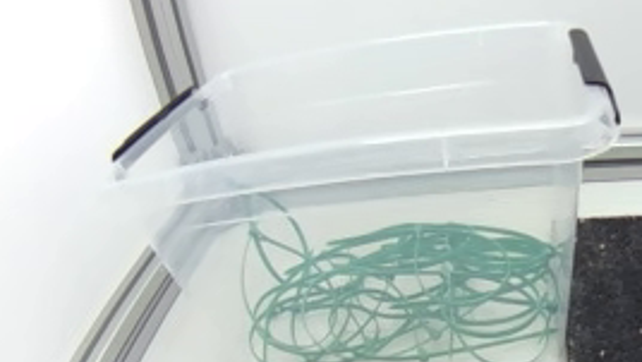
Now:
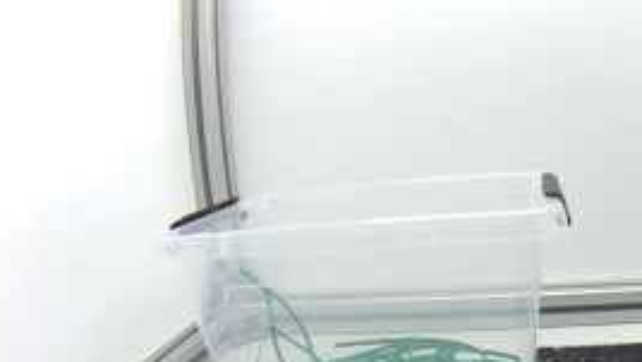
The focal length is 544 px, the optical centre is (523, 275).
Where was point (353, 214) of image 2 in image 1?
[334, 80]
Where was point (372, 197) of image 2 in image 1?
[355, 59]
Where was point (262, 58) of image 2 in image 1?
out of view
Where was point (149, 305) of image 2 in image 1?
[117, 216]
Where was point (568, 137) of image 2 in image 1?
out of view
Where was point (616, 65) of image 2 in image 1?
out of view
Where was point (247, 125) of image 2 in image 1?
out of view
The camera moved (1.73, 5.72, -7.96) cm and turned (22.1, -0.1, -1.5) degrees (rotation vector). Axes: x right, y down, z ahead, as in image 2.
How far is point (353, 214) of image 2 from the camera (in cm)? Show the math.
Same point in image 1: (334, 80)
Lens distortion: too large to triangulate
Depth ≈ 48.1 cm
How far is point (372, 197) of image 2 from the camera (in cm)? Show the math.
Same point in image 1: (355, 59)
Lens distortion: too large to triangulate
Depth ≈ 47.6 cm
